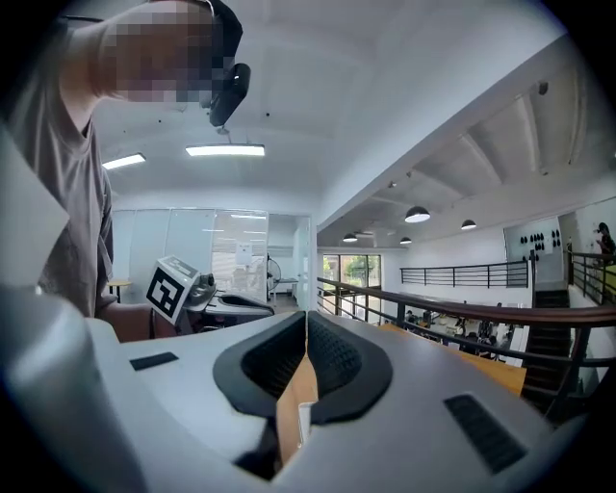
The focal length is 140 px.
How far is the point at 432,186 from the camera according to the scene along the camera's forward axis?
11.077 feet

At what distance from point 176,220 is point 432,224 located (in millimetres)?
8494

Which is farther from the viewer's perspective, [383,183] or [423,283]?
[423,283]

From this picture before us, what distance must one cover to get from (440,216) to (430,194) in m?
1.877

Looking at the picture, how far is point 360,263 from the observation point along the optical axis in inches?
253.50

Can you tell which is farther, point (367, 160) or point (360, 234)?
point (360, 234)

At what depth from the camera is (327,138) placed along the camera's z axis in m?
2.356

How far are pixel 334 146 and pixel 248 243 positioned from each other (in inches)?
95.38

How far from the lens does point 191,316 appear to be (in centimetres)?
16.8

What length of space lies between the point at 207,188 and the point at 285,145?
182.1cm

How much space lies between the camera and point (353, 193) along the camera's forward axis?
1734mm

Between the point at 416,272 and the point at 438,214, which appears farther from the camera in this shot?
the point at 416,272

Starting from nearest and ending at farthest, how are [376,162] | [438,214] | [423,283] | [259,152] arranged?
1. [376,162]
2. [259,152]
3. [438,214]
4. [423,283]

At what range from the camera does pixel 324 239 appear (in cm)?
542.2

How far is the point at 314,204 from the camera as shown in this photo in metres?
3.131

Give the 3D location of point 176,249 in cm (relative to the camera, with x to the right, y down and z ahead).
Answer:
(-257.8, 13.9, 226.2)

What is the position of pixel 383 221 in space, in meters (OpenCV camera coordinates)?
(3.066, -0.857, 5.567)

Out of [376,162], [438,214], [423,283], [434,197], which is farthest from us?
[423,283]

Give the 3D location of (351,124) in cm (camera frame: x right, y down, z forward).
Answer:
(63.7, -175.7, 176.9)

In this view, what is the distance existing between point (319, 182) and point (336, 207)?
1.343 metres

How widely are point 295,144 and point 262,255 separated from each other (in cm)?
223.0

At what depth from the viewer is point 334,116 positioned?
1938mm

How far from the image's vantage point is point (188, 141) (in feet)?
6.321
